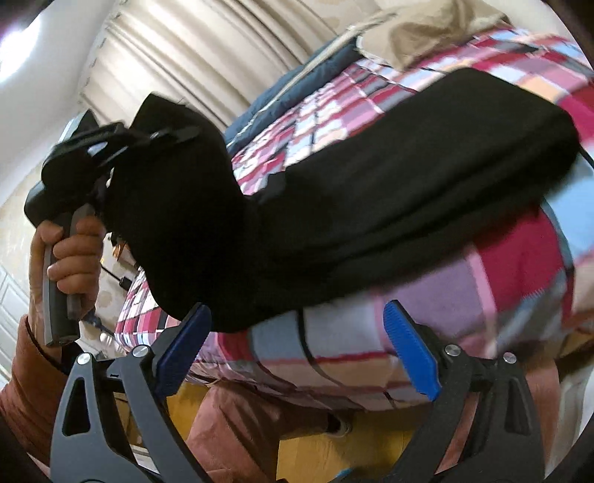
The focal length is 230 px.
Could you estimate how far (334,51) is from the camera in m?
0.712

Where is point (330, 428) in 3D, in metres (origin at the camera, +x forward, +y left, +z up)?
(0.502, -0.101, -0.558)

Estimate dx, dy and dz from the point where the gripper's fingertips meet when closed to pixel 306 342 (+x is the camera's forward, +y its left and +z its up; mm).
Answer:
(43, -7, -46)

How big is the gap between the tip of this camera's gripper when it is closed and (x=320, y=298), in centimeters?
4.7

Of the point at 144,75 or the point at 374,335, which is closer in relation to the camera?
the point at 374,335

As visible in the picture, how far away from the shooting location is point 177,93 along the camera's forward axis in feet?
4.624

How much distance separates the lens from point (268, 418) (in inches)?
12.98

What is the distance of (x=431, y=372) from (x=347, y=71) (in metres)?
0.998

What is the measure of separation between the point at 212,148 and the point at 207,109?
1.805 m

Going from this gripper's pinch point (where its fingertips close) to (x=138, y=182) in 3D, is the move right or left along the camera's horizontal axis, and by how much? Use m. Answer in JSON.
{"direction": "left", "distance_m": 0.133}

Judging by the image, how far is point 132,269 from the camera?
185.3 cm

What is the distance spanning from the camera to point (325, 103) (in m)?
0.573

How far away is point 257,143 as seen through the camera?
81.2cm

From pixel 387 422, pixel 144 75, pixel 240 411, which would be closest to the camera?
pixel 240 411

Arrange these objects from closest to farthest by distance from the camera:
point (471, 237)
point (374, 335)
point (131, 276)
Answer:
1. point (471, 237)
2. point (374, 335)
3. point (131, 276)

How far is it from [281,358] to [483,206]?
19.9cm

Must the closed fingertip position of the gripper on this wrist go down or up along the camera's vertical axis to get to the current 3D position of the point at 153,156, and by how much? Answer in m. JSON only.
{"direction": "up", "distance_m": 0.106}

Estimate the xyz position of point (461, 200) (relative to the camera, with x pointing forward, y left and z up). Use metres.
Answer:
(0.115, -0.103, 0.025)

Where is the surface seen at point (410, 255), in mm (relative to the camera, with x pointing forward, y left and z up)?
(136, -74, -10)

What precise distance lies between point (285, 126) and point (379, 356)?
71.8cm

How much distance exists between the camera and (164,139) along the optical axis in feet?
0.507

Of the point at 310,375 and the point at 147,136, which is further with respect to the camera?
the point at 310,375

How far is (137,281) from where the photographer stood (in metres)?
0.967

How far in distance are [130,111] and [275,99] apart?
1.738 metres

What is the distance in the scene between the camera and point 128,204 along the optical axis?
0.151 metres

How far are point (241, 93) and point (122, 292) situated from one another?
2.094 m

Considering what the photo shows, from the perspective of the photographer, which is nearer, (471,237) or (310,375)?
(471,237)
